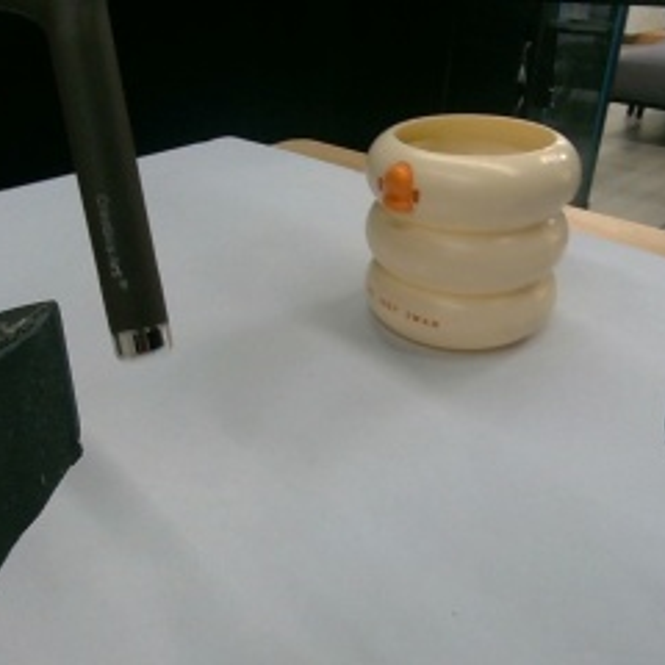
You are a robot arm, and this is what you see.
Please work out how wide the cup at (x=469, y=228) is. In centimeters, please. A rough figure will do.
10

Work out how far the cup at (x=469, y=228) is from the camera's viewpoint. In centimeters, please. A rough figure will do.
27

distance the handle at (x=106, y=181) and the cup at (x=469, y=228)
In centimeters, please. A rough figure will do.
16

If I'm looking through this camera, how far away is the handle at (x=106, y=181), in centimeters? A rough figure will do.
18

